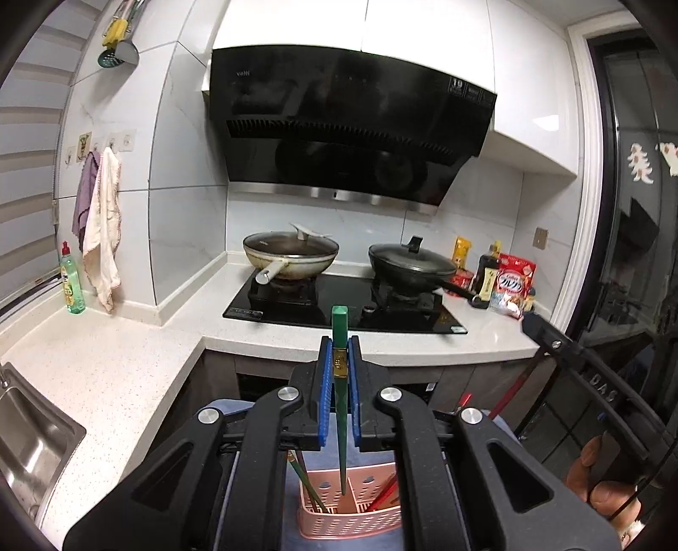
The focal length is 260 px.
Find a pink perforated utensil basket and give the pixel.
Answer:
(351, 515)

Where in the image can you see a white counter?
[105,365]

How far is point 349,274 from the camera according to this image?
1151mm

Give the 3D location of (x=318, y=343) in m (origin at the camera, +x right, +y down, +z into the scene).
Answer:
(-0.056, 0.172, 0.646)

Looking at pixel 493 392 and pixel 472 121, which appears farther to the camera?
pixel 493 392

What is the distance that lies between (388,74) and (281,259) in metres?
0.62

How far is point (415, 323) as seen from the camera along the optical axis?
791 millimetres

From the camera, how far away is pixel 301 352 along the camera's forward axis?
24.17 inches

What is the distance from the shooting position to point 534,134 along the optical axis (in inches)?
25.01

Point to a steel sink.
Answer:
(30, 428)

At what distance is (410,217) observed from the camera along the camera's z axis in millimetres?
1123

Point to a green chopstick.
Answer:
(340,394)

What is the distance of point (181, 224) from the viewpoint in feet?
2.19

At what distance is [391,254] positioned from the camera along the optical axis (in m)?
0.84

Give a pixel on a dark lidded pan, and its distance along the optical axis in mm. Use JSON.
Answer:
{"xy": [412, 265], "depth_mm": 784}

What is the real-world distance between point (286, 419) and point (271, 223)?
1.09 metres

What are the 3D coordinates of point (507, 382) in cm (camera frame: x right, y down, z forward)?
(61.1, 39.0, 75.0)

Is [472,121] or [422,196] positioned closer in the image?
[472,121]

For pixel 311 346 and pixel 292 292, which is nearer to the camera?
pixel 311 346

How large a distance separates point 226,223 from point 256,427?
3.787ft

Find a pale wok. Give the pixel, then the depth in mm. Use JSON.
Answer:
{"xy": [292, 254], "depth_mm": 746}

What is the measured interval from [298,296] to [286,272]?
0.12 meters

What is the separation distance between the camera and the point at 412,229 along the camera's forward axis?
3.748 feet
